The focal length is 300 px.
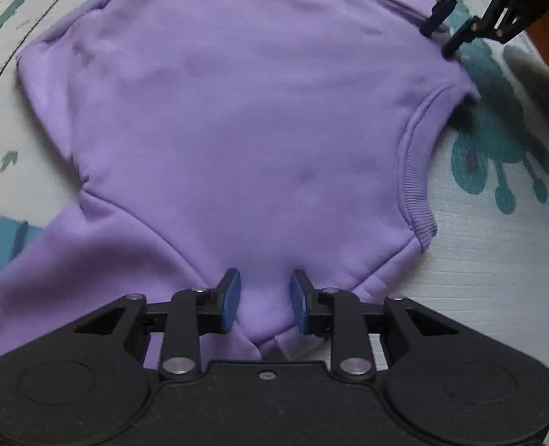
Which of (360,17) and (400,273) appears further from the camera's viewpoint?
(360,17)

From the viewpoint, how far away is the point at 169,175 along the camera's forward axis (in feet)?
0.564

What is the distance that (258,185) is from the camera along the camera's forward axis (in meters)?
0.176

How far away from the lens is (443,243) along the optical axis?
0.181 metres

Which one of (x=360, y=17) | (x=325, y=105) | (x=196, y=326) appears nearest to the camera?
(x=196, y=326)

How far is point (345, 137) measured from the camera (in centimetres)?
18.9

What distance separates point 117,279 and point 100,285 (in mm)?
13

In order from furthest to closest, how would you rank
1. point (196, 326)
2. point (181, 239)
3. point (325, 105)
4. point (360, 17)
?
point (360, 17) > point (325, 105) > point (181, 239) > point (196, 326)

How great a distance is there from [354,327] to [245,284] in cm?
8.9

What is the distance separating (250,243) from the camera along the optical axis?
164 mm

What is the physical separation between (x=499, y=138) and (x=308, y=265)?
0.723ft

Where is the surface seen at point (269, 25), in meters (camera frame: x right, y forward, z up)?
(-0.003, 0.219, 0.172)

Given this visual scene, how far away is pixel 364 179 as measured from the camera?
182mm

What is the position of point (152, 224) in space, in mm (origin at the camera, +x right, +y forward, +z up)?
(-69, 158, -1)

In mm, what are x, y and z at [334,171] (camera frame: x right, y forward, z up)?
(38, 182, 32)

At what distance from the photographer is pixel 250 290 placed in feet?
0.518

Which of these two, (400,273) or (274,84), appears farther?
(274,84)

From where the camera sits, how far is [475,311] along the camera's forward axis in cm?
16.8

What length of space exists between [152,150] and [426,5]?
356 millimetres

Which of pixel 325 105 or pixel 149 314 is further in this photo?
pixel 325 105

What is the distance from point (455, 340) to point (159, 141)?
0.187 metres

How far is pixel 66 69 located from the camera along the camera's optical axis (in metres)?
0.197

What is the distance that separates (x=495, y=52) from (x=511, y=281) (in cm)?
28.3
